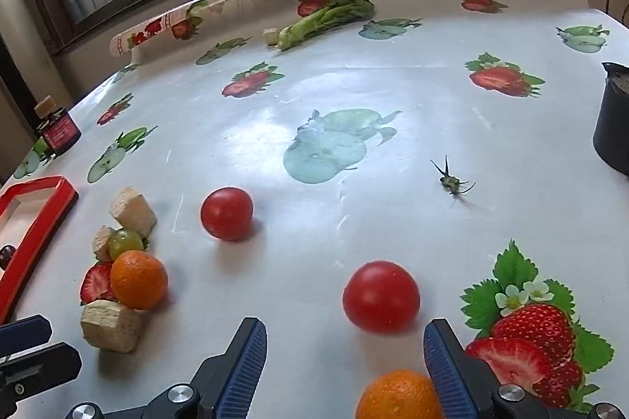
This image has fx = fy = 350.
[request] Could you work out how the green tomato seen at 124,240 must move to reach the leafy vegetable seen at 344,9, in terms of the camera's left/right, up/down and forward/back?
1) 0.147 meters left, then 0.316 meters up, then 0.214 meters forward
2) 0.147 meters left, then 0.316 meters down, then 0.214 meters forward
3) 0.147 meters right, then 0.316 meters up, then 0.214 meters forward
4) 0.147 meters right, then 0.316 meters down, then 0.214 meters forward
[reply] 3
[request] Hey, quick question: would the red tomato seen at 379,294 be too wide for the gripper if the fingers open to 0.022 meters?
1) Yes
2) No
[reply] 1
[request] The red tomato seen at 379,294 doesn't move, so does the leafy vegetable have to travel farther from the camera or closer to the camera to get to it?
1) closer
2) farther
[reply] 1
